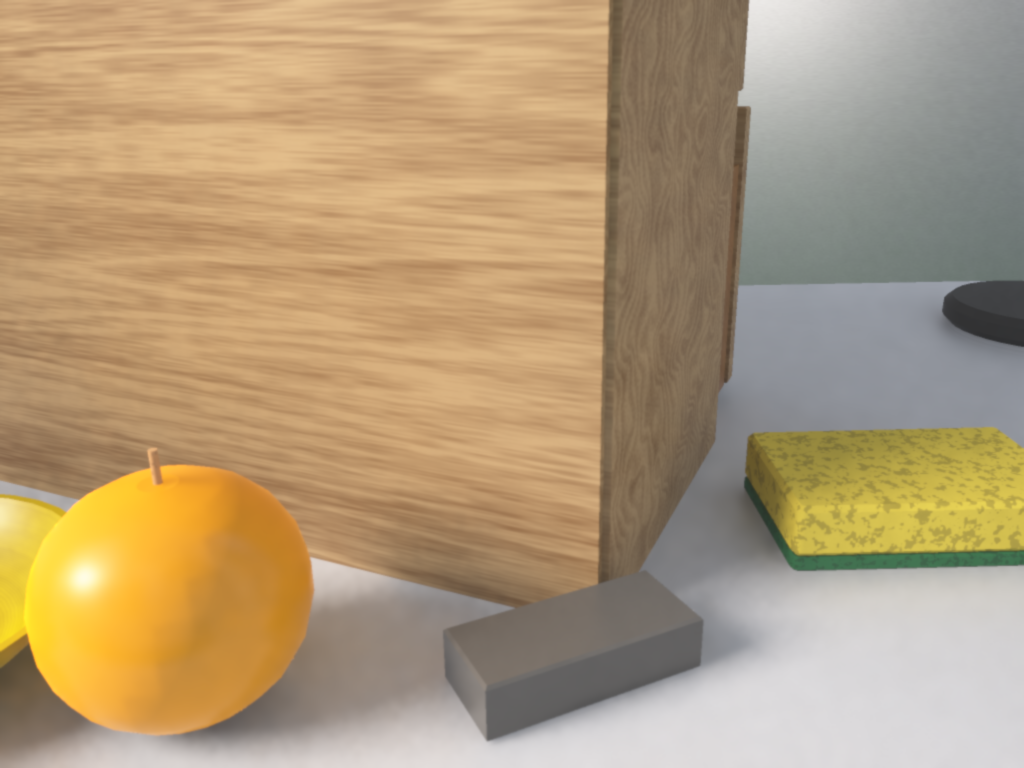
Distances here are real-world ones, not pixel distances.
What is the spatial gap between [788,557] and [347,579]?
16.5 cm

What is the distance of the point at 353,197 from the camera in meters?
0.288

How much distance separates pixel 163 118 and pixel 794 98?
3.015m

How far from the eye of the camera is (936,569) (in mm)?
334

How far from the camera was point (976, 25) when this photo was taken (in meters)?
2.735

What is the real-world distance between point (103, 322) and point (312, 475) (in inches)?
4.19

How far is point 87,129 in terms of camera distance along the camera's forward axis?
0.326m

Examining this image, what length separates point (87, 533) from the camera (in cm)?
23.5

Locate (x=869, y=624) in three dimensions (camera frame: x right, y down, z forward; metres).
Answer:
(0.120, 0.081, 0.303)

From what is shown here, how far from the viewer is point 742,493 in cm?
39.3

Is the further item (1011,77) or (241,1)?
(1011,77)

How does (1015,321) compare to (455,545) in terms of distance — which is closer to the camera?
(455,545)

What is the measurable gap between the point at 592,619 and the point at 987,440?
0.208 meters

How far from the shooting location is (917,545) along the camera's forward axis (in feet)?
1.083

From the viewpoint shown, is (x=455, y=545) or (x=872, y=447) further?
(x=872, y=447)

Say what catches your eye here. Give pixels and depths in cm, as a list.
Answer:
- block (569,652): 26.1 cm

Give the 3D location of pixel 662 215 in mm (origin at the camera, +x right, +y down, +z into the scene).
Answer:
(50, -56, 301)

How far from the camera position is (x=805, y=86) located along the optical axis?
297.3 centimetres
